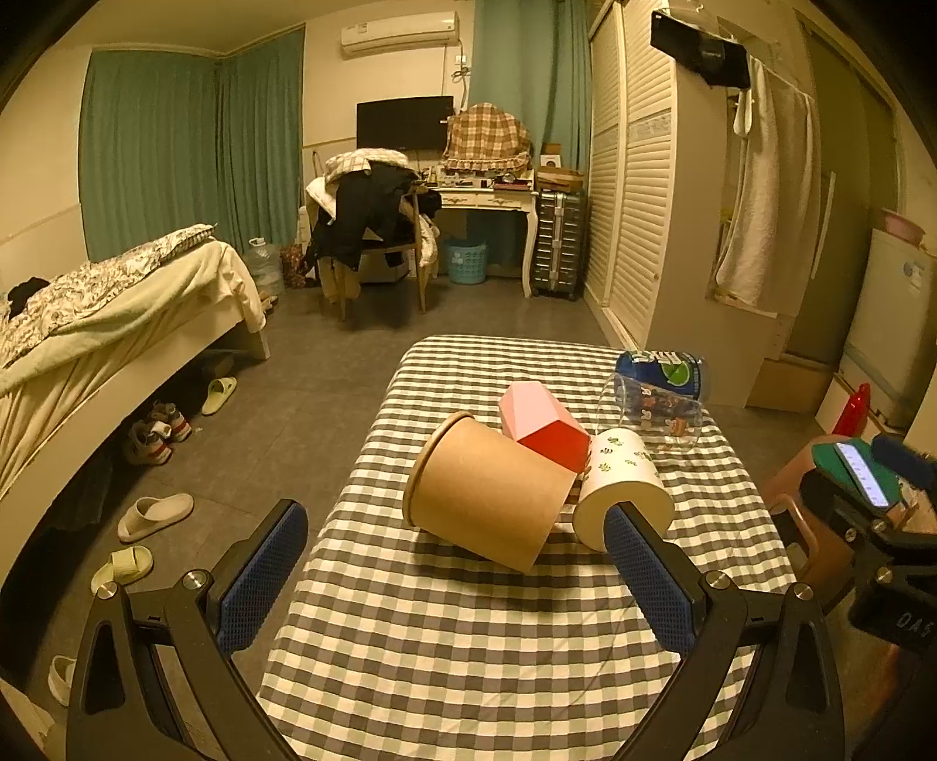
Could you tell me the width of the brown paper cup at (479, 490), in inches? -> 3.4 in
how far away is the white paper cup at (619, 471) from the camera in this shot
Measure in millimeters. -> 216 mm
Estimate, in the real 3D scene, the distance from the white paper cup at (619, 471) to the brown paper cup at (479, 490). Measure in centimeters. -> 9.6 cm
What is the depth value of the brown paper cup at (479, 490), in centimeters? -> 20.0 cm
